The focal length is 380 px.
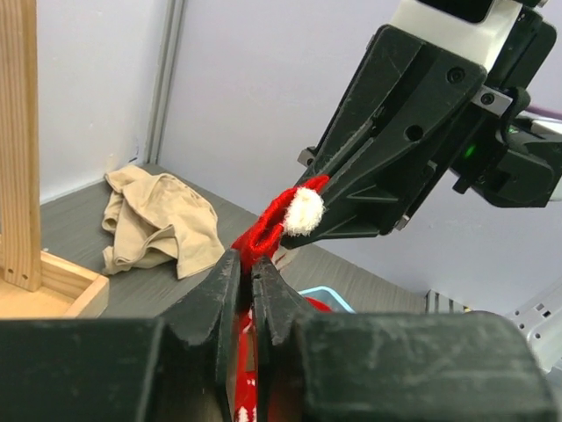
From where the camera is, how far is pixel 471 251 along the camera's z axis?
30.09 inches

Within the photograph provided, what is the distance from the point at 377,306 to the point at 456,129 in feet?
1.869

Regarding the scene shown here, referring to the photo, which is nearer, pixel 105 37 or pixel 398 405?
pixel 398 405

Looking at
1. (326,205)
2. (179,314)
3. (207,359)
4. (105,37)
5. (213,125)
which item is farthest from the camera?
(213,125)

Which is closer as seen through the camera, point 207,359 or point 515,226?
point 207,359

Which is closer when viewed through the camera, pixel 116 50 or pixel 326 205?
pixel 326 205

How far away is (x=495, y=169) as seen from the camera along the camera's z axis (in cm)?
26.9

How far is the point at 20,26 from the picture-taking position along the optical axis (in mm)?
331

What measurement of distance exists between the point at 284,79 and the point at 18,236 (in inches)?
21.78

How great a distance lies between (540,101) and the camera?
0.637 meters

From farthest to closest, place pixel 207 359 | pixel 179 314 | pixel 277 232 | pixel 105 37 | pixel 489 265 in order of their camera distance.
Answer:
pixel 489 265, pixel 105 37, pixel 277 232, pixel 179 314, pixel 207 359

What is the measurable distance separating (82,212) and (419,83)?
0.659 metres

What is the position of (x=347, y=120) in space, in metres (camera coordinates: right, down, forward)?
(0.032, -0.044, 0.187)

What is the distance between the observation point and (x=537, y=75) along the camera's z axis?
62.6 centimetres

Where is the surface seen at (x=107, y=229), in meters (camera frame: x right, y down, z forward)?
(-0.305, 0.032, 0.644)

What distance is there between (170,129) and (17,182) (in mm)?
529

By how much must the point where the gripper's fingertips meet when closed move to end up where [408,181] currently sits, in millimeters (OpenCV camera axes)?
(82, -34, 58)

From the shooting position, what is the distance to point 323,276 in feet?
2.475

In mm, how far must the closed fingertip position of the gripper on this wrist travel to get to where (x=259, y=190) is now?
730

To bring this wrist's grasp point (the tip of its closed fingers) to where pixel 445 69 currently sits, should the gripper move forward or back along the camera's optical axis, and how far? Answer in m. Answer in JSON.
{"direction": "forward", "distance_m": 0.033}

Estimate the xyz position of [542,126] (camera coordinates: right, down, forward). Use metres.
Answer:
(0.199, -0.065, 0.304)

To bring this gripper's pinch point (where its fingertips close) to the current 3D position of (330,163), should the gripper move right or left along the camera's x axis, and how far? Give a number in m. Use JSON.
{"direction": "right", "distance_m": 0.037}

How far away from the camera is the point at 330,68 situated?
73.4cm

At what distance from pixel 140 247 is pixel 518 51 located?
53.7cm

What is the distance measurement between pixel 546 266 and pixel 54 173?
3.059ft

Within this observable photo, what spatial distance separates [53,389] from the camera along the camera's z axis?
2.9 centimetres

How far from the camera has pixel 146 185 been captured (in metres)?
0.745
